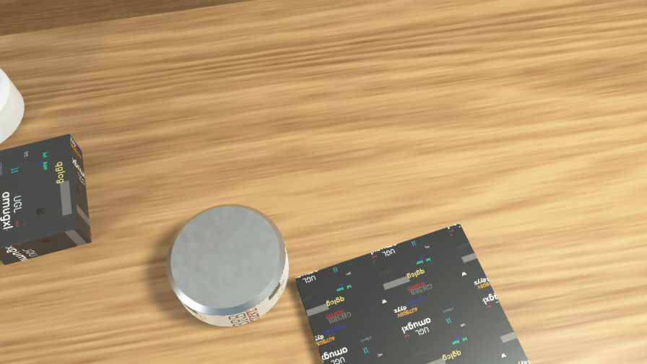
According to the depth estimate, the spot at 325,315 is 43.0 cm from the camera.
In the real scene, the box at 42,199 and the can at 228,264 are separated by 15.8 cm, point to point.
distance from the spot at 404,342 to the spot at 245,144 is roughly 21.0 cm
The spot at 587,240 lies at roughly 46.5 cm from the camera.
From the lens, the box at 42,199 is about 46.1 cm away.
